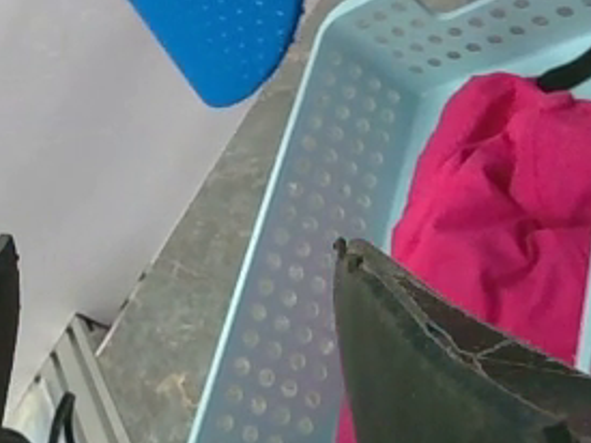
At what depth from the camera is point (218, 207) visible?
2.270 feet

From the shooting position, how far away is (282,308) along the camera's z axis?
453 millimetres

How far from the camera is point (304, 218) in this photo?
0.47m

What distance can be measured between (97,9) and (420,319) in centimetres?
67.2

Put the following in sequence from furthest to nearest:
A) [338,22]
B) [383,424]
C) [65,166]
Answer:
[65,166], [338,22], [383,424]

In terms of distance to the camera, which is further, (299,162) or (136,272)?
(136,272)

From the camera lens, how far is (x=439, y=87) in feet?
1.73

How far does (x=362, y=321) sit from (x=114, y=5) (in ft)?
2.14

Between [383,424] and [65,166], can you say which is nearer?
[383,424]

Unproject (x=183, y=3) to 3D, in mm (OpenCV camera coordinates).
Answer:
(-21, -42, 157)

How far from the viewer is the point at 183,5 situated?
157 millimetres

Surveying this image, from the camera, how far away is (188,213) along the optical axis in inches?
28.66

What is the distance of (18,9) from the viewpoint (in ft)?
2.27

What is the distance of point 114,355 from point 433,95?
0.36 metres

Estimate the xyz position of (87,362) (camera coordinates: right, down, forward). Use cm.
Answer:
(-18.7, 12.6, 74.3)

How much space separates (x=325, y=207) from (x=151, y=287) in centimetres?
28.5

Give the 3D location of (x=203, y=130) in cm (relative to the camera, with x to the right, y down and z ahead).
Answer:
(-8.9, -8.8, 79.8)

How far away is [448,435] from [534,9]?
15.47 inches

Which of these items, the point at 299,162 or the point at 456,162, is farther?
the point at 299,162

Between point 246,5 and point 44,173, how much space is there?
64.1 centimetres

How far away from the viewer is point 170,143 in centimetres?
78.9

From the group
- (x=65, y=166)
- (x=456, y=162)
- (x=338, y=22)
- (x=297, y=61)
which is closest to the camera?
(x=456, y=162)

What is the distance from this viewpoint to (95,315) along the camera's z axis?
0.82 m
